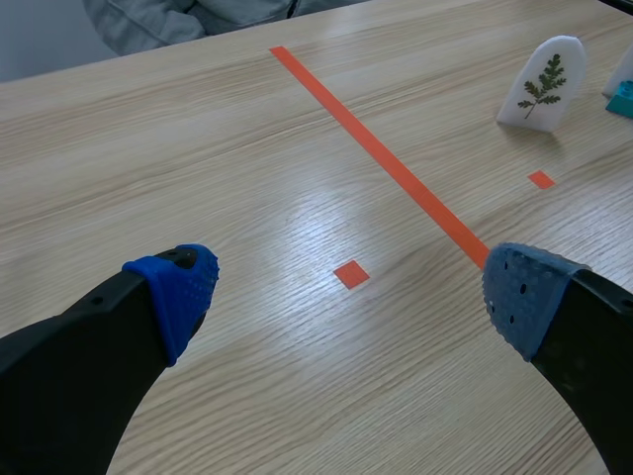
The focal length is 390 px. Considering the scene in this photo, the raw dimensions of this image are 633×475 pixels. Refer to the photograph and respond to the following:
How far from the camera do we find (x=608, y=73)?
459 millimetres

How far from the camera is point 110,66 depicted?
417 millimetres

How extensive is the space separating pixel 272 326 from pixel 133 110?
0.266 m

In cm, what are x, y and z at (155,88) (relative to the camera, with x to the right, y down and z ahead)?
(-16.8, -16.1, 39.7)

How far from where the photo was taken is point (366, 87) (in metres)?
0.416

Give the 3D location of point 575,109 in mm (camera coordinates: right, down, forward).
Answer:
(275, -147, 415)

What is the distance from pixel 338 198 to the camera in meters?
0.324

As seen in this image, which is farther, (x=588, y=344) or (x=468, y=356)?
(x=468, y=356)

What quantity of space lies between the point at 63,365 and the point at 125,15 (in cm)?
81.3

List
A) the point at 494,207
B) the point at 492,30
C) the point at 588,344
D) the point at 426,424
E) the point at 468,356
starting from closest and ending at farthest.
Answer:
1. the point at 588,344
2. the point at 426,424
3. the point at 468,356
4. the point at 494,207
5. the point at 492,30

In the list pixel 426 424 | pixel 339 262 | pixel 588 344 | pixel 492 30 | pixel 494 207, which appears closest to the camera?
pixel 588 344

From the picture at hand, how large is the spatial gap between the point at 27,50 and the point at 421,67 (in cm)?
91.8

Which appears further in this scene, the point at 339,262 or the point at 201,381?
the point at 339,262

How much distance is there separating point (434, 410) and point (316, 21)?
1.541 feet

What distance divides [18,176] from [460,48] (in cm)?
48.5

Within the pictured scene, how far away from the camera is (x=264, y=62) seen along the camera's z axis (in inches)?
17.02

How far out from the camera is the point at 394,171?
0.345m

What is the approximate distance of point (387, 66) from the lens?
441 millimetres

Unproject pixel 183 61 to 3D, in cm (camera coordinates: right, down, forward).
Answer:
(-15.1, -20.3, 42.8)

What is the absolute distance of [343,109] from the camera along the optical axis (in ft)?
1.285

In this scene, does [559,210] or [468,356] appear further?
[559,210]

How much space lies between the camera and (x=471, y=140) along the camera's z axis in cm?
37.6

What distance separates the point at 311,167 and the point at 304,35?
22.9 centimetres
